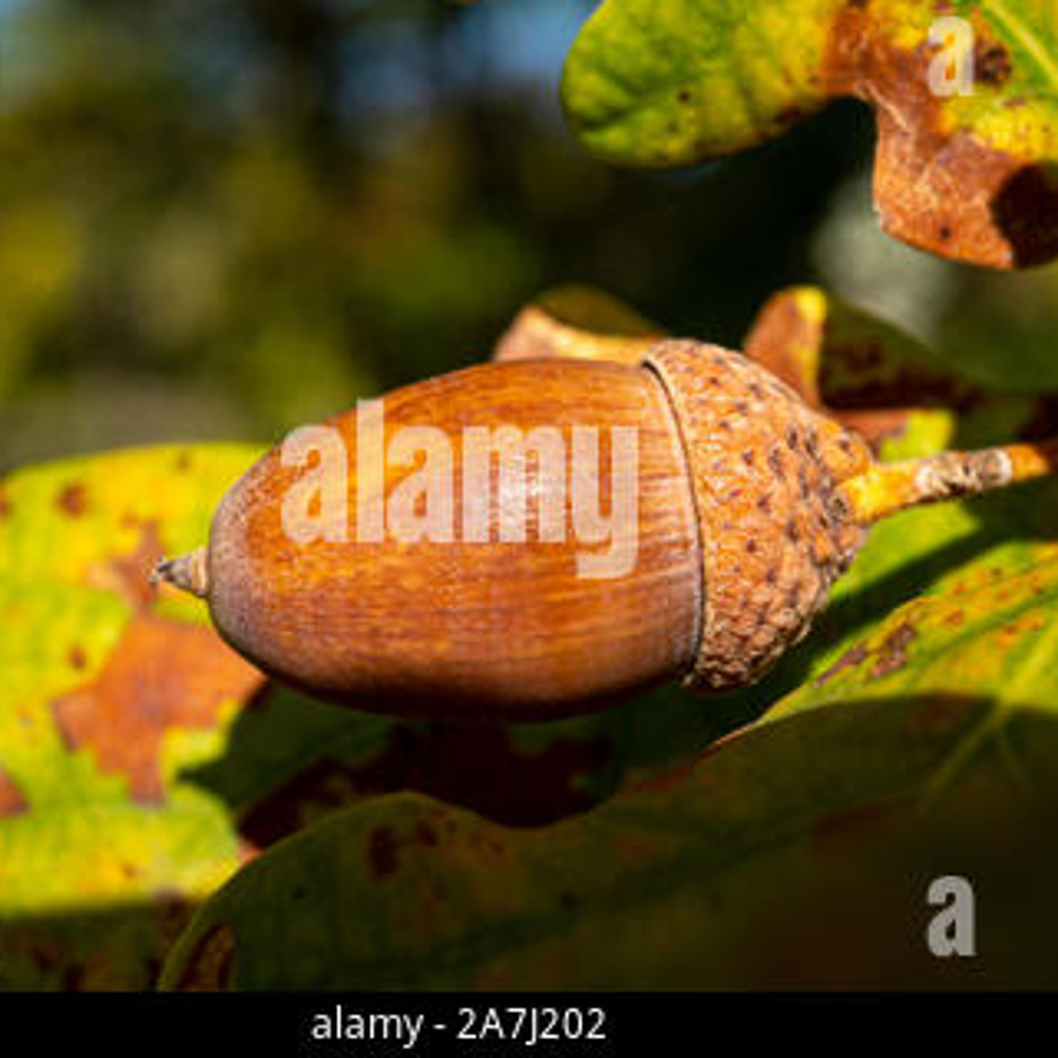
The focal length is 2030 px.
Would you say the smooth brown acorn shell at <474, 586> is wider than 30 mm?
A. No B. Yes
A
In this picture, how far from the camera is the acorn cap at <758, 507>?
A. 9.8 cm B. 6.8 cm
A
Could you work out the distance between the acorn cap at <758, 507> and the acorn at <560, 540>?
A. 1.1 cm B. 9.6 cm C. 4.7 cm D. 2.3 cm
A
